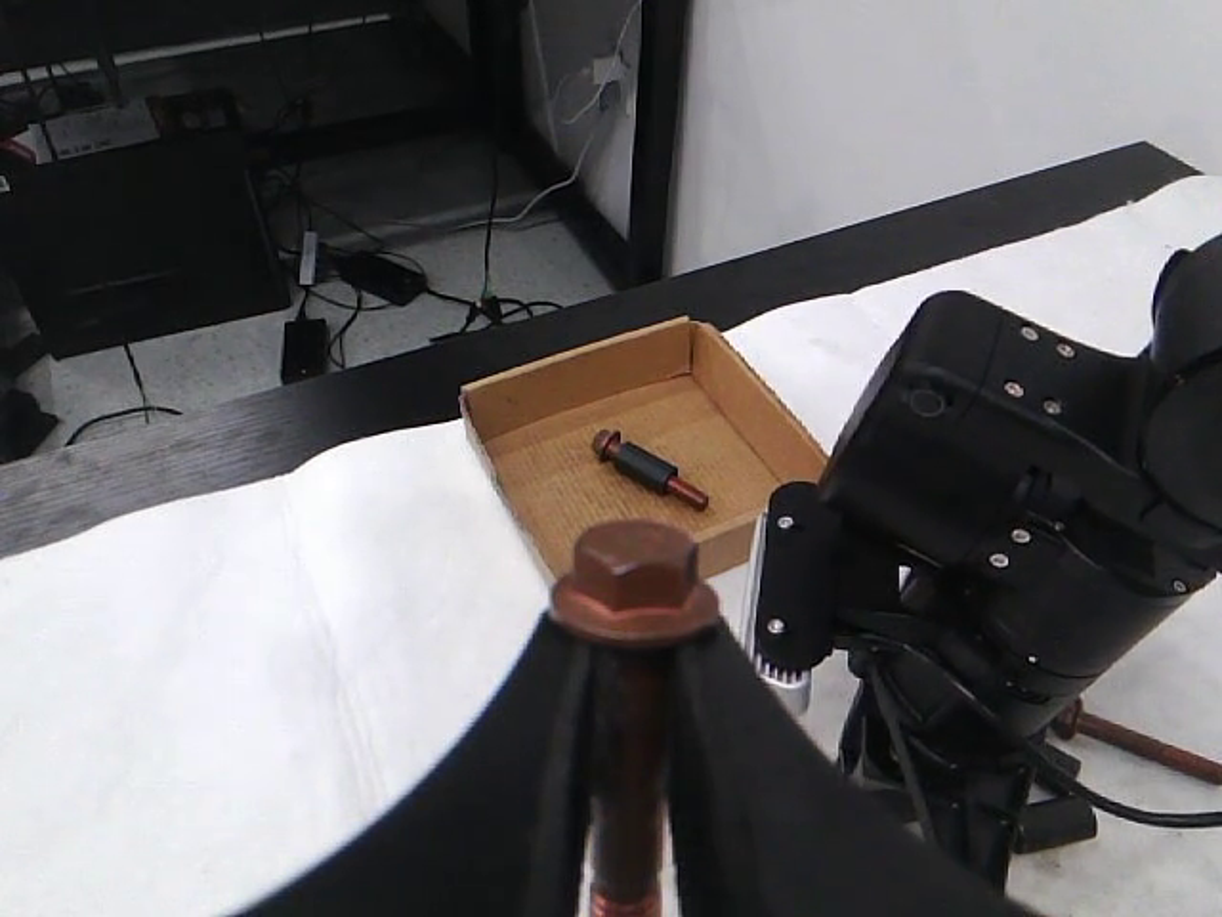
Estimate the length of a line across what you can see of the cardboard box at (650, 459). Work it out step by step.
Real span ≈ 16.4 cm
Endpoints: (511, 506), (790, 413)
Span in the image = √((790 − 511)² + (506 − 413)²) = 294 px
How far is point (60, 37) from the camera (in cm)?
201.9
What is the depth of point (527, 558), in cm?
49.5
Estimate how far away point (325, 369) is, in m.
1.658
